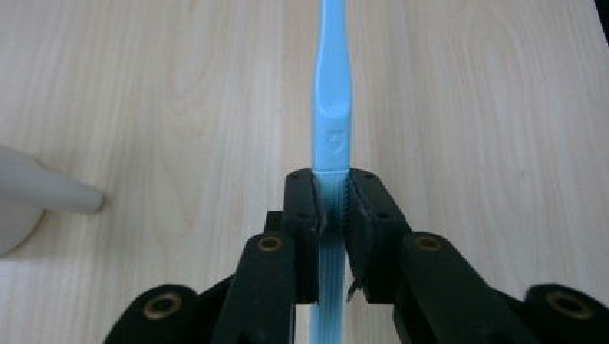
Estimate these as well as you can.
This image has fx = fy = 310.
Question: The spot at pixel (x=242, y=37) — depth?
Answer: ~21.1cm

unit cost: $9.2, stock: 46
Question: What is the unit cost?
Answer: $9.2

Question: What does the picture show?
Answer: A black two-fingered gripper and a long, slim blue object are seen above a light wood-grain surface, with part of a white object at the left edge.

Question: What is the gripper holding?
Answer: It is holding a slim blue object with a ribbed section, like a toothbrush handle.

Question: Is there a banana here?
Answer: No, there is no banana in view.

